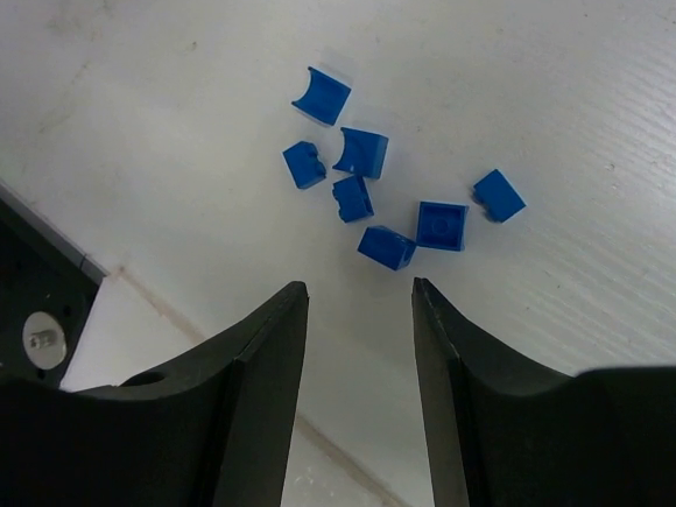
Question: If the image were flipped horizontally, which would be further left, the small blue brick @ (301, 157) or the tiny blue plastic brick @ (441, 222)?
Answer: the tiny blue plastic brick

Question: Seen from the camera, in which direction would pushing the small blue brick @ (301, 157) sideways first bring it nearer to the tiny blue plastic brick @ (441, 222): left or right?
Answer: right

